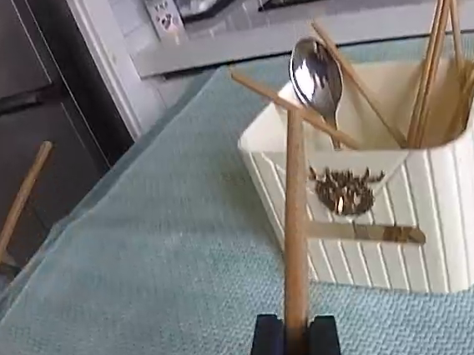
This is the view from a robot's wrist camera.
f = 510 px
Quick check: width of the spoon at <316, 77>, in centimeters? 4.1 cm
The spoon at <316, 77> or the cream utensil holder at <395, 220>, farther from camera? the spoon
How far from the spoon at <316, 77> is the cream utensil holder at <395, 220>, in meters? 0.147 m
